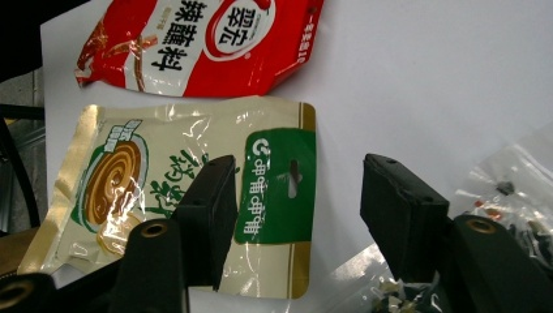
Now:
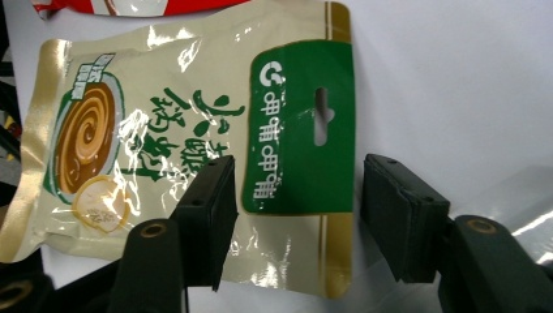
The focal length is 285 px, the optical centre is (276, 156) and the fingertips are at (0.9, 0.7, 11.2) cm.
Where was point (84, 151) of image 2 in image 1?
[111, 192]
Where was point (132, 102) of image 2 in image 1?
[155, 158]
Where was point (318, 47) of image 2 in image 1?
[294, 132]
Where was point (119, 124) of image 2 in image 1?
[143, 173]
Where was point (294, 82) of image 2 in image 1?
[276, 154]
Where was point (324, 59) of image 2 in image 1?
[297, 140]
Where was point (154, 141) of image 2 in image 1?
[170, 188]
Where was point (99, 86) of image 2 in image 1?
[129, 144]
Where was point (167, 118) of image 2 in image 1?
[181, 171]
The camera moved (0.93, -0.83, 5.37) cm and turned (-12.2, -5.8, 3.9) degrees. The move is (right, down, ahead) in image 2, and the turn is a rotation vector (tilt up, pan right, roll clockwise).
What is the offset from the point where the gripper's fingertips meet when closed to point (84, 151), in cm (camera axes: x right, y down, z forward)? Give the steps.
In image 1: (111, 192)
Lens distortion: small
Without the rotation = (111, 192) rotated by (12.2, 5.8, -3.9) degrees = (149, 140)
Shift in x = 149 - 84 = 65 px
Pixels from centre = 149 - 276 = -127 px
Depth = (focal length * move right - pixels from centre * move ahead) / shift = (285 * 0.93 - (-127) * 5.37) / 65 = (265.05 - (-681.99)) / 65 = 947.04 / 65 = 14.6 cm
Right of the camera ~ -10.0 cm
Down from the camera ~ -0.2 cm
Offset = (right, down, depth) - fingertips = (-10.0, -0.2, 14.6) - (0.9, 0.7, 11.2) = (-10.9, -0.9, 3.4) cm
Between the fingers? no
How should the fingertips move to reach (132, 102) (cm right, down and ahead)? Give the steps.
In image 1: (155, 158)
Lens distortion: small
Without the rotation = (155, 158) rotated by (12.2, 5.8, -3.9) degrees = (184, 105)
Shift in x = 184 - 132 = 52 px
Pixels from centre = 184 - 276 = -92 px
Depth = (focal length * move right - pixels from centre * move ahead) / shift = (285 * 0.93 - (-92) * 5.37) / 52 = (265.05 - (-494.04)) / 52 = 759.09 / 52 = 14.6 cm
Right of the camera = (x - centre x) * depth / focal length = (132 - 276) * 14.6 / 285 = -7.4 cm
Down from the camera = (y - centre y) * depth / focal length = (102 - 156) * 14.6 / 285 = -2.8 cm
Offset = (right, down, depth) - fingertips = (-7.4, -2.8, 14.6) - (0.9, 0.7, 11.2) = (-8.3, -3.5, 3.4) cm
Between the fingers? no
